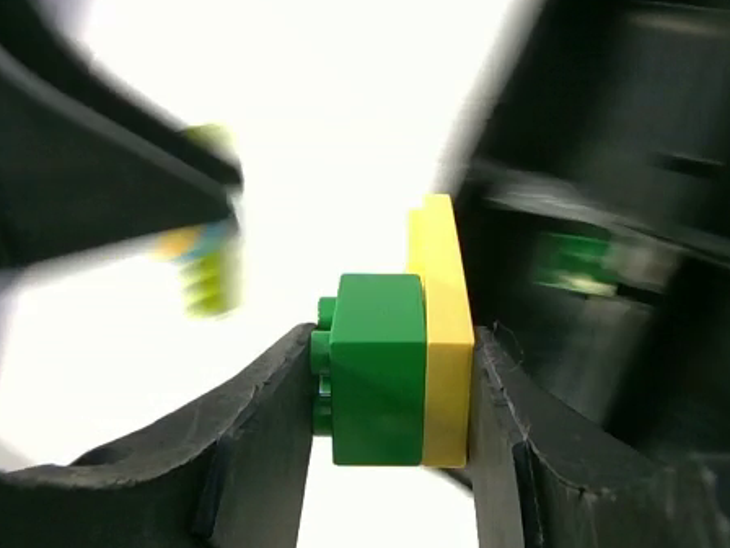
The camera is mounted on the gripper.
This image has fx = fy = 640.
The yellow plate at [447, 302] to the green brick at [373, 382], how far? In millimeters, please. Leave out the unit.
26
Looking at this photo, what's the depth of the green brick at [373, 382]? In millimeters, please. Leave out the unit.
131
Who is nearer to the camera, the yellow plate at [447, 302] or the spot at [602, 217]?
yellow plate at [447, 302]
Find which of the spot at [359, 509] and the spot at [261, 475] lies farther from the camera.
spot at [359, 509]
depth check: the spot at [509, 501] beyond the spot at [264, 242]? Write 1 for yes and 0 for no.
0
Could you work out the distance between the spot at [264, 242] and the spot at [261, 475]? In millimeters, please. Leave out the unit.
462
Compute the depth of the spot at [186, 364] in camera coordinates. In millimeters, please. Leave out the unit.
578
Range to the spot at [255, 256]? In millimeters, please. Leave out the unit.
550
